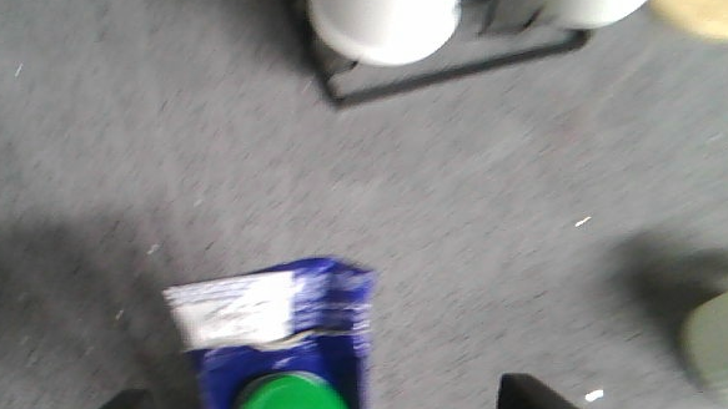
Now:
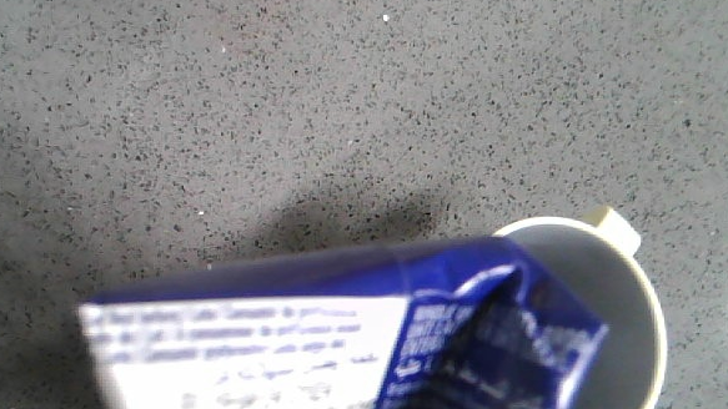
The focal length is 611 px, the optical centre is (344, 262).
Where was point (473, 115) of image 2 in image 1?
out of view
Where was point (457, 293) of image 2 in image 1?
moved
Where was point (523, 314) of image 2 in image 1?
moved
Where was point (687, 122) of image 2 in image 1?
out of view
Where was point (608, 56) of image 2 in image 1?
out of view
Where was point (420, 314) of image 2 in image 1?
moved
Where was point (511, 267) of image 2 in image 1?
moved
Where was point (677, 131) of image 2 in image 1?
out of view
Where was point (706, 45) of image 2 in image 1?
out of view
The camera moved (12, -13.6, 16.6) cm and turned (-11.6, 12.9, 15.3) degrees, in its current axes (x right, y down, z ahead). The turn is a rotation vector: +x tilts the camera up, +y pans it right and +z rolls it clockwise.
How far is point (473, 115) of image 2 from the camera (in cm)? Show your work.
In image 1: out of view, so can't triangulate
Estimated depth ≈ 34.5 cm
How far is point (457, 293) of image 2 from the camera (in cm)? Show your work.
In image 1: it moved, so can't triangulate
Estimated depth ≈ 7.4 cm
